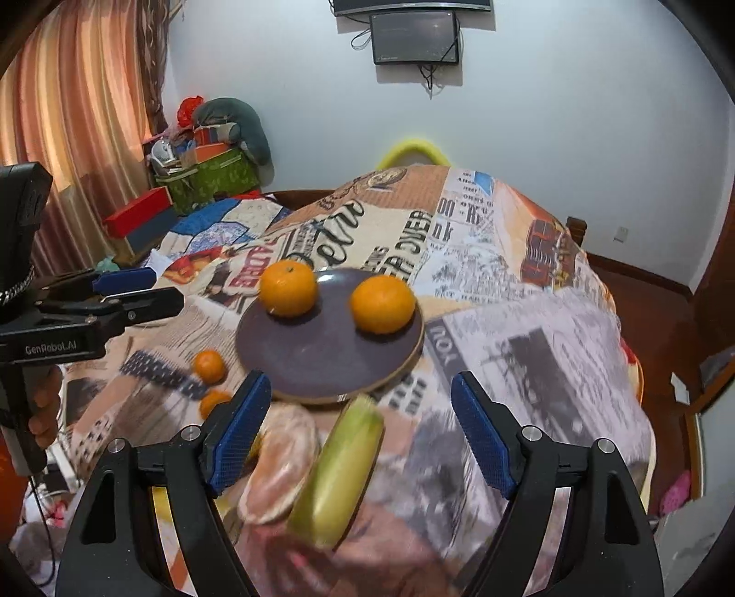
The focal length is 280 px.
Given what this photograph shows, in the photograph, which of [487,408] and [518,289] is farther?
[518,289]

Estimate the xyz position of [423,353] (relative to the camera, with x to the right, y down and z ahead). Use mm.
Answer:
(62, 47, 266)

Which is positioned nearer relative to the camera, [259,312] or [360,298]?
[360,298]

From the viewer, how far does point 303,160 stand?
149.6cm

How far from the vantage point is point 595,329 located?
0.264m

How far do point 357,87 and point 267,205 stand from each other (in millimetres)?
806

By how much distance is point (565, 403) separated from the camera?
212mm

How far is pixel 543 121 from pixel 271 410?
1501 millimetres

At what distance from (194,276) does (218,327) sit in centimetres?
17.4

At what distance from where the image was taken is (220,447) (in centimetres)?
6.8

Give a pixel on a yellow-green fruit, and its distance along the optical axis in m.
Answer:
(340, 473), 0.158 m

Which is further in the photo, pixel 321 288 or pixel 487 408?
pixel 321 288

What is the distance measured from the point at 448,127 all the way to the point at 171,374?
56.22 inches

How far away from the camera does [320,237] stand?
1.498 ft

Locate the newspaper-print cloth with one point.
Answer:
(506,285)

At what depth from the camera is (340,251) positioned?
439 millimetres

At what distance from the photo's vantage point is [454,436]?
19.6cm

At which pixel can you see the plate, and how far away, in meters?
[322, 363], 0.266 meters

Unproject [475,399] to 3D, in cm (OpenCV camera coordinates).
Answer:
(4.1, 3.3, 9.0)

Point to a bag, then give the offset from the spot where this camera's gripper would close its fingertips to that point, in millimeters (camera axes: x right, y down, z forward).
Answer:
(207, 170), offset (-824, -762, 1127)

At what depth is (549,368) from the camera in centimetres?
24.0
